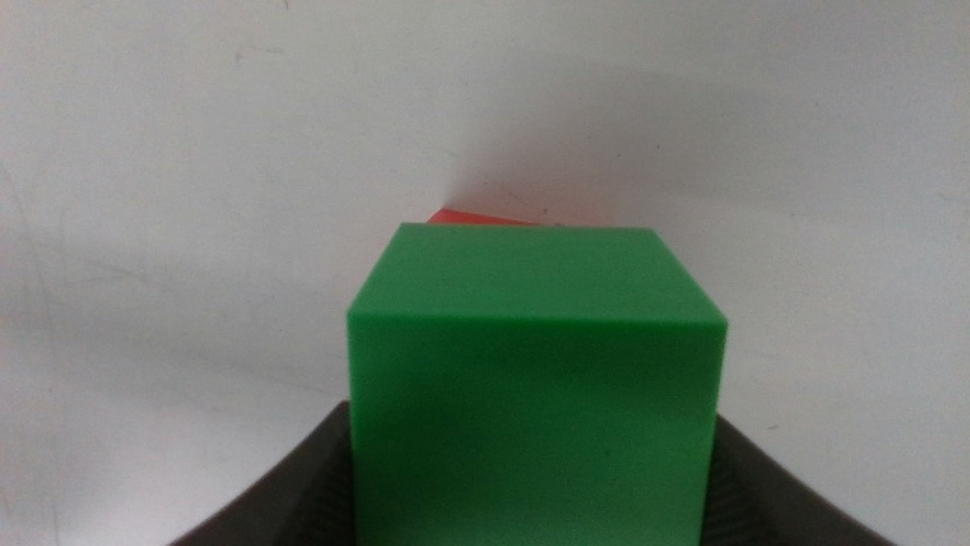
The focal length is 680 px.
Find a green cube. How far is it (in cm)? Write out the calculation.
Location: (537, 332)
Edges: (350, 385), (717, 385)
Size in the image = 717 - 350 = 367 px
True size: about 5.4 cm
Distance from the camera = focal length * true size / size in the image = 680 * 5.4 / 367 = 10.0 cm
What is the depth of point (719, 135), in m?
0.193
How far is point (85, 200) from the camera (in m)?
0.213
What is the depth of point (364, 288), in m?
0.114
